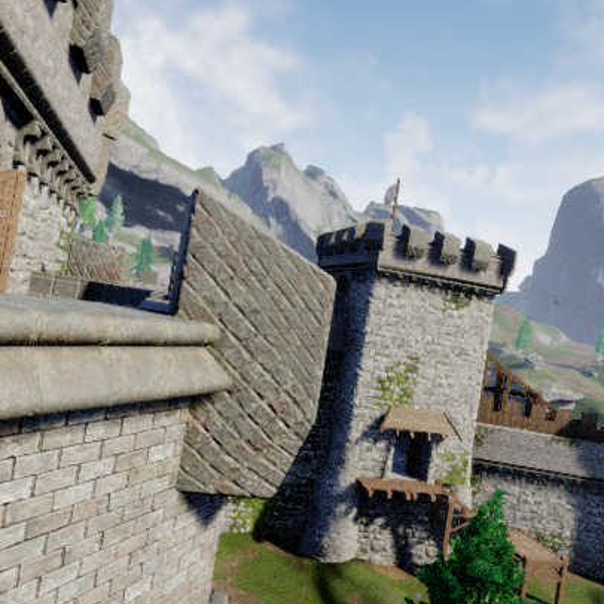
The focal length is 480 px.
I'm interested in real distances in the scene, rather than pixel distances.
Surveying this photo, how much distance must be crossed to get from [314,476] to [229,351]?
33850 millimetres

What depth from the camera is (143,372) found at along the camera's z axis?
289 centimetres

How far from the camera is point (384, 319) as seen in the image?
32918 mm

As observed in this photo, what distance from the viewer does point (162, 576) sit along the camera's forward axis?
355 centimetres

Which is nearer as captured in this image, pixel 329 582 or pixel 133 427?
pixel 133 427

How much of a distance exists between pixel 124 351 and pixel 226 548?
33.4m

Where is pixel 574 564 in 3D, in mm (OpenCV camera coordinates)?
(20821, 20173, 38523)

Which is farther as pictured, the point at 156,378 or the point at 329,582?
the point at 329,582

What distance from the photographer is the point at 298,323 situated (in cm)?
376

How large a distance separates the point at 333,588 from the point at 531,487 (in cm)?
1845

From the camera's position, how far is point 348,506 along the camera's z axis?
32.2 meters

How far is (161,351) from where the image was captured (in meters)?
3.13

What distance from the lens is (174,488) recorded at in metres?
3.53

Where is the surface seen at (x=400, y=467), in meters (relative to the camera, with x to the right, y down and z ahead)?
(7.26, 12.40, 36.47)

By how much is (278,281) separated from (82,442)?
1.76m

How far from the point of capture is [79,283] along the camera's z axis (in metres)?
11.6

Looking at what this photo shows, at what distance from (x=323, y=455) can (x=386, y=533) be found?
6.52m

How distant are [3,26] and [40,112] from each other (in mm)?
2968

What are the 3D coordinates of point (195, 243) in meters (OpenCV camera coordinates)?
(-0.81, -0.44, 3.51)

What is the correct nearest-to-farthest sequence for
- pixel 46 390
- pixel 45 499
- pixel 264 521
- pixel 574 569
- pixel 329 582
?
pixel 46 390 → pixel 45 499 → pixel 329 582 → pixel 264 521 → pixel 574 569

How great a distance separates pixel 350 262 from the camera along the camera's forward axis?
35.2 meters

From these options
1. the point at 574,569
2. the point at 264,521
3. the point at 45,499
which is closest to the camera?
the point at 45,499

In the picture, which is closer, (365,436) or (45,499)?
(45,499)
